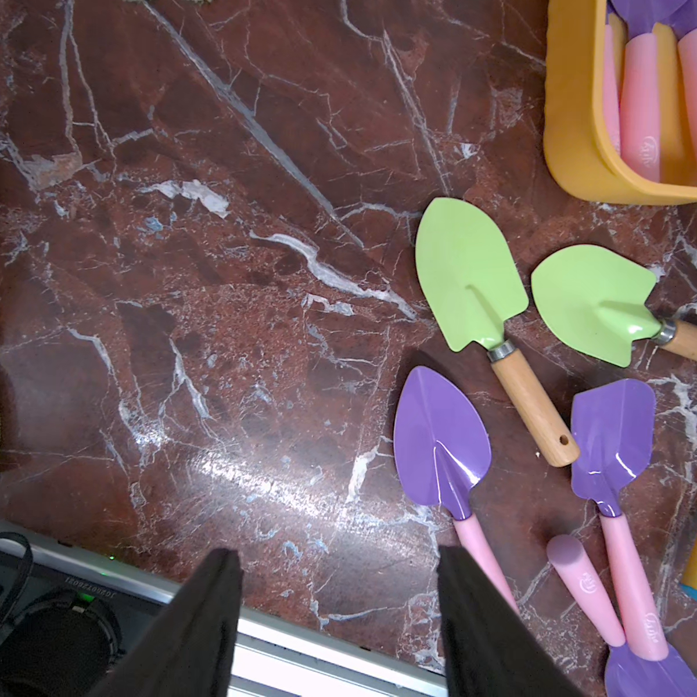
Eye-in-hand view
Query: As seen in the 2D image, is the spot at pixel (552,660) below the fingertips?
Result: yep
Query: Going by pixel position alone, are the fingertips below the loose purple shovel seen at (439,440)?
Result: yep
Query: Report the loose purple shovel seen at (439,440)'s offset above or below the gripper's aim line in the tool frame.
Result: down by 9.6 centimeters
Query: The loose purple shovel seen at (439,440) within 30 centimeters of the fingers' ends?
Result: yep
